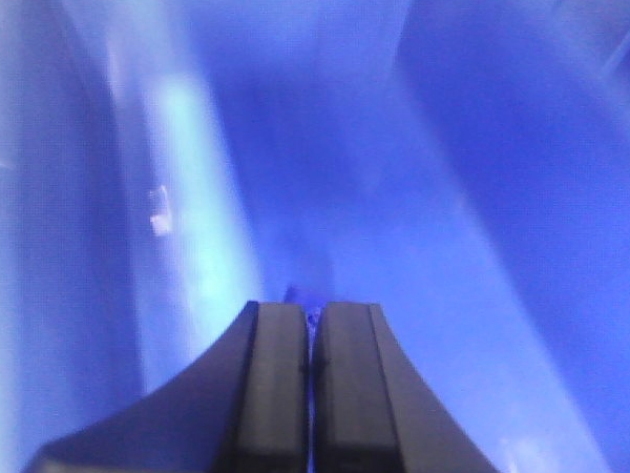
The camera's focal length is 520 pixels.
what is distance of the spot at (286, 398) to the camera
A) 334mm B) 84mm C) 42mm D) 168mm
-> B
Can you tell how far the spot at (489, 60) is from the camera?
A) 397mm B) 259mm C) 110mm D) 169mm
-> A
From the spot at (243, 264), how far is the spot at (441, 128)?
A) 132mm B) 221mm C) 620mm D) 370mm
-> B
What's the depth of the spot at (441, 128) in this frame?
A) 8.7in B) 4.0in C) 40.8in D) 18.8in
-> D
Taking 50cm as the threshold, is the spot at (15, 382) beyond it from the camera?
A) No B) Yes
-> A
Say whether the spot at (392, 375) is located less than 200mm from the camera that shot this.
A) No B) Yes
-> B
